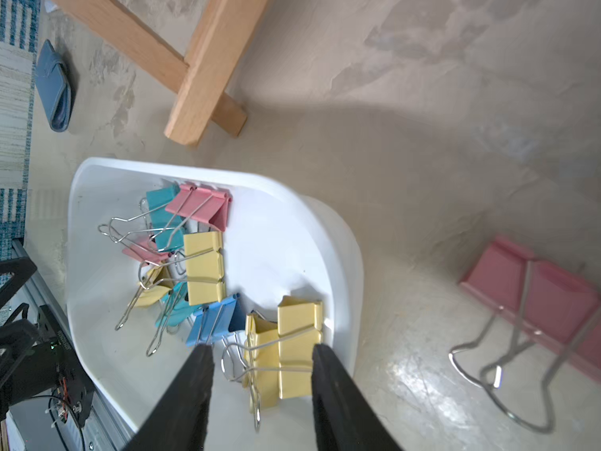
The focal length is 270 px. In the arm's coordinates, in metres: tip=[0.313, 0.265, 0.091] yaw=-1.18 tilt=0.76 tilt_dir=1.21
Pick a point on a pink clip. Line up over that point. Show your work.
Pink clip: at (199, 203)
Going straight down, the gripper lands at: (340, 304)
Gap right in the image ≈ -0.094 m
Gap up in the image ≈ 0.057 m
Image right, in the arm's axes = (cos(yaw), sin(yaw)) = (cos(-1.18), sin(-1.18)) = (0.381, -0.925)
Image up, in the arm's axes = (-sin(yaw), cos(yaw)) = (0.925, 0.381)
Move = gap right × image right + gap up × image up = -0.094 × (0.381, -0.925) + 0.057 × (0.925, 0.381) = (0.017, 0.109) m
Target = tip + move = (0.313, 0.265) + (0.017, 0.109) = (0.330, 0.374) m
Length of the move = √(0.017² + 0.109²) = 0.110 m
Lined up before the move (within 0.02 m)? 0.110 ≥ 0.02, so no
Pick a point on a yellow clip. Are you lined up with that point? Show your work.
Yellow clip: at (207, 266)
Going straight down, the gripper lands at: (340, 304)
Gap right in the image ≈ -0.096 m
Gap up in the image ≈ 0.014 m
Image right, in the arm's axes = (cos(yaw), sin(yaw)) = (cos(-1.18), sin(-1.18)) = (0.381, -0.925)
Image up, in the arm's axes = (-sin(yaw), cos(yaw)) = (0.925, 0.381)
Move = gap right × image right + gap up × image up = -0.096 × (0.381, -0.925) + 0.014 × (0.925, 0.381) = (-0.024, 0.094) m
Target = tip + move = (0.313, 0.265) + (-0.024, 0.094) = (0.289, 0.359) m
Length of the move = √((-0.024)² + 0.094²) = 0.097 m
Lined up (within 0.02 m)? 0.097 ≥ 0.02, so no
